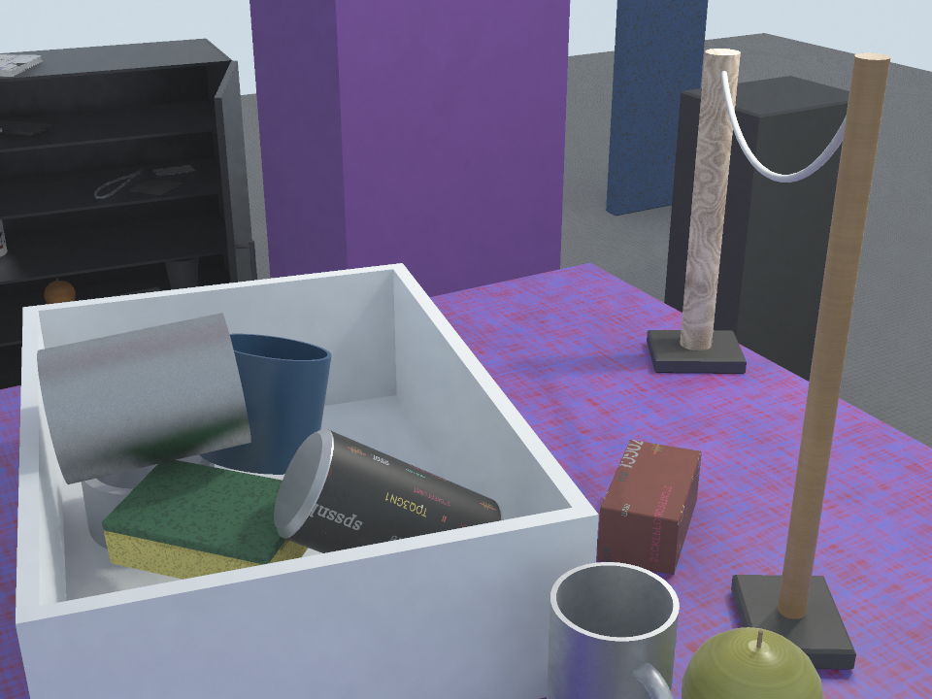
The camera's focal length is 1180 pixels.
Of the can at column 367, row 497 and the box at column 649, row 506, the one nearer the lens is the can.
Taking depth into account, the mug at column 143, row 397 and the sponge at column 197, row 522 are 3.1 inches apart.
From the camera's viewpoint, the farther of the point at column 714, row 443 and the sponge at column 197, row 522 is the point at column 714, row 443.
Taking depth into account, the can at column 367, row 497 and the box at column 649, row 506 are 8.9 inches apart.
In this photo, of the point at column 489, row 669 and the point at column 368, row 416, the more distant one is the point at column 368, row 416.
Of the mug at column 143, row 397 and the point at column 617, row 244, the one sitting further away is the point at column 617, row 244.
